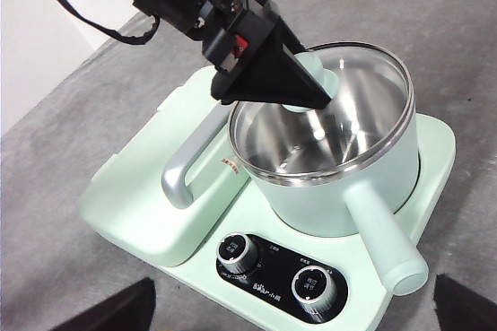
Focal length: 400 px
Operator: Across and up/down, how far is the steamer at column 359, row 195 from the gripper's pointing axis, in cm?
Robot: Right by 4.7 cm, then down by 3.7 cm.
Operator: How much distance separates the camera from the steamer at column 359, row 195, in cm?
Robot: Approximately 29.8 cm.
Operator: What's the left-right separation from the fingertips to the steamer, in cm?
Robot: Right by 4.7 cm.
